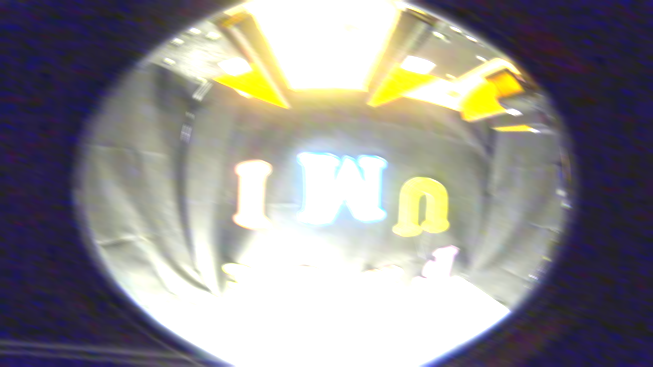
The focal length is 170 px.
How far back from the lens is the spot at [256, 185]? 64.3 cm
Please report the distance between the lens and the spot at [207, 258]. 64.4 cm
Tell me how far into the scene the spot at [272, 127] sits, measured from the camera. 65.0 cm
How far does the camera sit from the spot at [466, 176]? 66.1 cm
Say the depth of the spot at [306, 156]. 63.4 cm
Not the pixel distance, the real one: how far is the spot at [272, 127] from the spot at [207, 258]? 87.3 cm
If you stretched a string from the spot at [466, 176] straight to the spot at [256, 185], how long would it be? 106.4 cm
